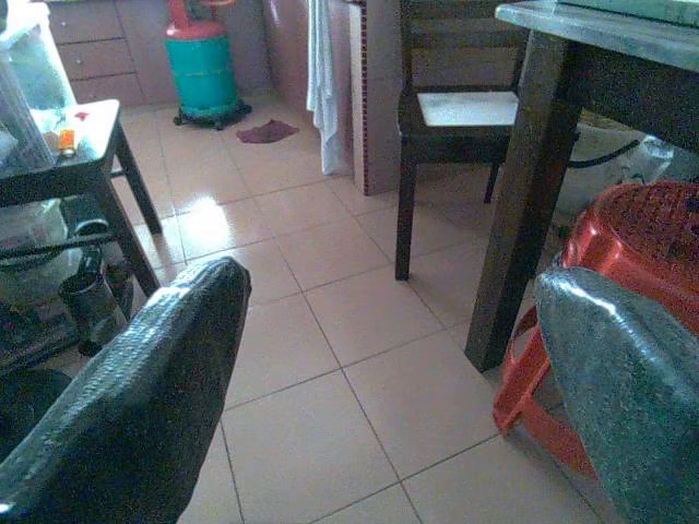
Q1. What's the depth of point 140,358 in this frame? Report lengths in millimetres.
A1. Depth: 63 millimetres.

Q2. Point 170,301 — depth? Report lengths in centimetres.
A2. That's 7.4 centimetres.

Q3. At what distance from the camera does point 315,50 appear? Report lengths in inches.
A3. Estimated at 55.8 inches.

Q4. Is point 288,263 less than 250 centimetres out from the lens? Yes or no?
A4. yes

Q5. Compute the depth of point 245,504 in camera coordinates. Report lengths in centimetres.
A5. Roughly 79.0 centimetres from the viewpoint.

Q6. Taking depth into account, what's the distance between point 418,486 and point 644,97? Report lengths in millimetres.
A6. 705 millimetres or so.

